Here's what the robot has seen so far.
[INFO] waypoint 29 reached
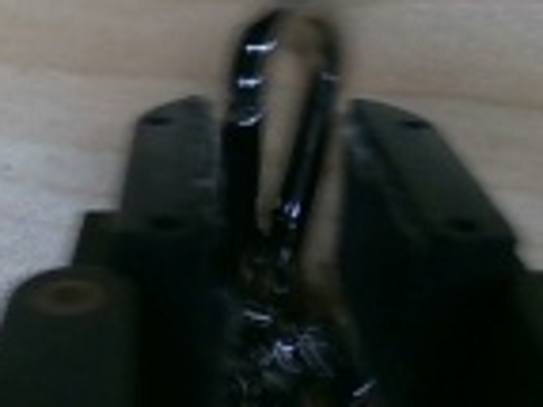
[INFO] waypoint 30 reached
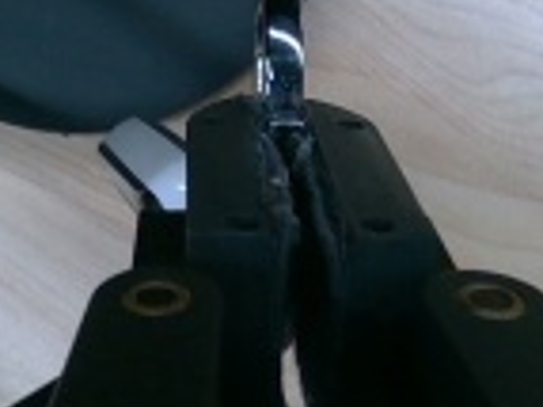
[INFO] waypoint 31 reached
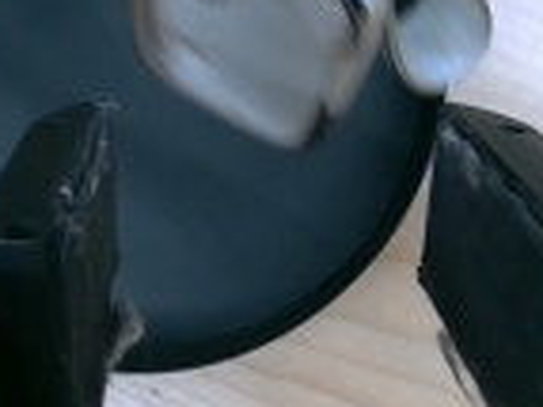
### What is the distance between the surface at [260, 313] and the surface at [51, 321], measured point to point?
6.0 inches.

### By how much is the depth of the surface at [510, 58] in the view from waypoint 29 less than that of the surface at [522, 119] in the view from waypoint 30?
6.3 inches.

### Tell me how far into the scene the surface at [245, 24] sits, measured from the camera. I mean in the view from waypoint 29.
4.0 inches.

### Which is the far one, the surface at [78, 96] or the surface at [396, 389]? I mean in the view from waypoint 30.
The surface at [78, 96].

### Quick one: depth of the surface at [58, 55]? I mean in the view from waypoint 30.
10.2 inches.

